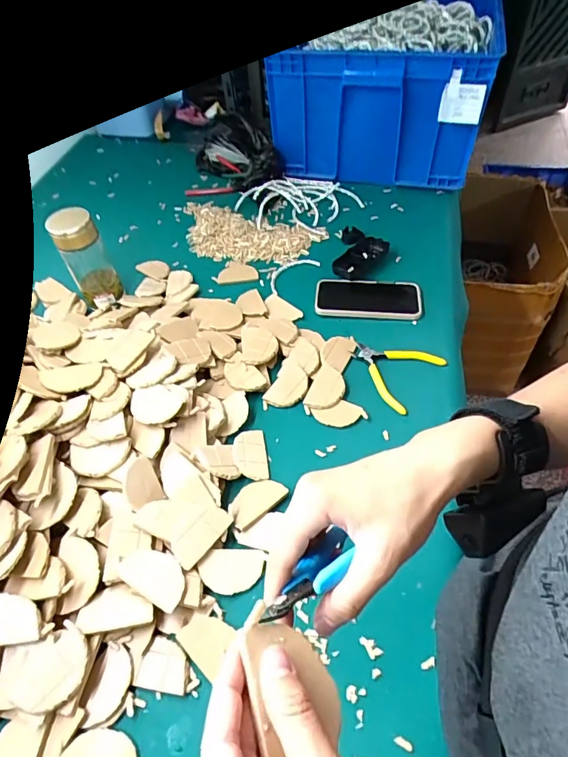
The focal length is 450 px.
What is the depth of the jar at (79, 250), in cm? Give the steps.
Edges: (62, 208), (112, 301)
Actual size: about 16.7 cm
Apparent size = sqrt((112 - 62)^2 + (301 - 208)^2) = 106 px
Distance = focal length * actual size / apparent size = 450 * 16.7 / 106 = 70.9 cm
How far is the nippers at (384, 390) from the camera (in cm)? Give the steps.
Edges: (358, 359), (444, 359)
Actual size: about 12.0 cm
Apparent size = 444 - 358 = 86 px
Distance = focal length * actual size / apparent size = 450 * 12.0 / 86 = 62.8 cm
